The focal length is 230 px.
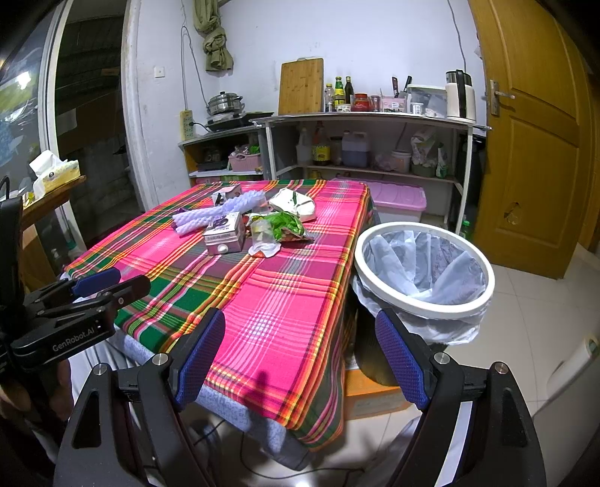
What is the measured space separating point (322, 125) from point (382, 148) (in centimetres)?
40.2

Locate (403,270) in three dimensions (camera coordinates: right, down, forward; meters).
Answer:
(0.217, 0.039, 0.443)

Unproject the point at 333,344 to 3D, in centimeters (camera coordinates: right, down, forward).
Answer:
(3.5, 9.5, 22.2)

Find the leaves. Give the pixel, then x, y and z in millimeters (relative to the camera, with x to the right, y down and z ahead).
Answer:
[282, 224], at (-23, -40, 330)

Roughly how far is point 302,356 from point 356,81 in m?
1.539

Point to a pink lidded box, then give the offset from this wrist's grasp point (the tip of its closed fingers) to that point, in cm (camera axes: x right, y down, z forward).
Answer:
(401,200), offset (47.3, -27.1, 84.2)

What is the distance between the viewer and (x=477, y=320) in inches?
9.69

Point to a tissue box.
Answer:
(56,174)

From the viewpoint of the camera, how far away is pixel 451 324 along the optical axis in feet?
0.802

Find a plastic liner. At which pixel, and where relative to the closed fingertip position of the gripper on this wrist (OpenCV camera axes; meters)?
(424, 271), offset (0.267, 0.005, 0.312)

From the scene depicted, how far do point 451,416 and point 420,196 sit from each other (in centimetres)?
115.4

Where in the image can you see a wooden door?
[536,142]

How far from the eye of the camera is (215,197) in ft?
1.435

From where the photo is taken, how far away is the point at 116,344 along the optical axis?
0.202 metres

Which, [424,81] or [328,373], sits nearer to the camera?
[328,373]

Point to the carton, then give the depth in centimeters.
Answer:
(224, 235), 31.7 centimeters

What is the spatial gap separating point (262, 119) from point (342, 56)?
73.2cm

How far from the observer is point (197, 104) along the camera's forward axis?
1375 mm

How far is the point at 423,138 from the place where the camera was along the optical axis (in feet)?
3.041

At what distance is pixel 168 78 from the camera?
3.518 ft

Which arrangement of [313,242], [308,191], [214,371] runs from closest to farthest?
[214,371] → [313,242] → [308,191]

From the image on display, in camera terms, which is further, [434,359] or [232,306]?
[232,306]

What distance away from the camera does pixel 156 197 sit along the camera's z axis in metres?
1.350
